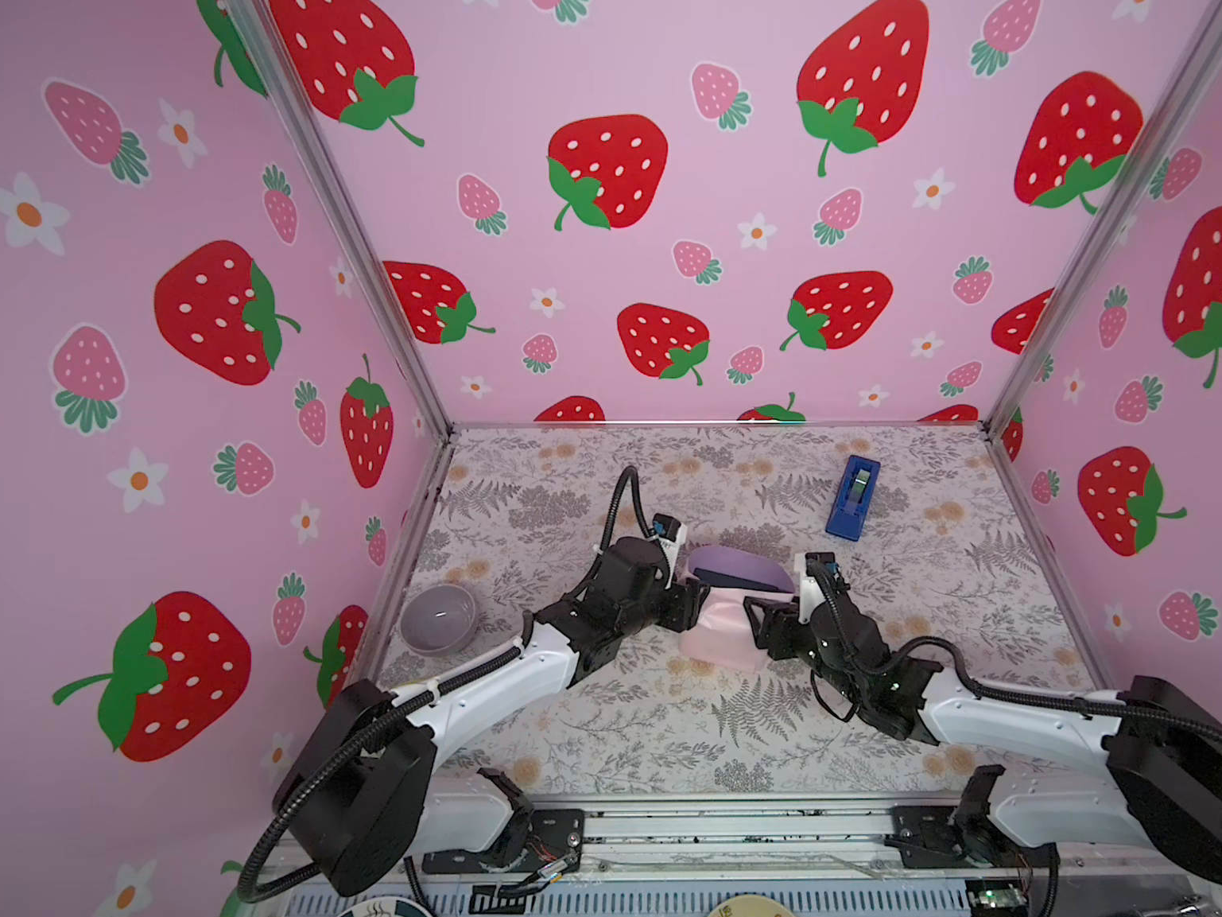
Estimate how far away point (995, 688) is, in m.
0.550
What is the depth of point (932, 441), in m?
1.224
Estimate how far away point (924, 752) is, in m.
0.827
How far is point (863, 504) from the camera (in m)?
1.051
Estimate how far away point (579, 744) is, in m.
0.834
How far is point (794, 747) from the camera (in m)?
0.833
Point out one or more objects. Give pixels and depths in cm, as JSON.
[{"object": "blue tape dispenser", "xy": [852, 499], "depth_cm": 104.5}]
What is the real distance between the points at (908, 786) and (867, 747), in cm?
6.8
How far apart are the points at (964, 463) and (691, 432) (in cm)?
56.4
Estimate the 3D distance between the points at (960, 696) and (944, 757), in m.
0.318
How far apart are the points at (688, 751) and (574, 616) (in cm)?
33.2
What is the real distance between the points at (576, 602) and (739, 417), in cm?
70.7
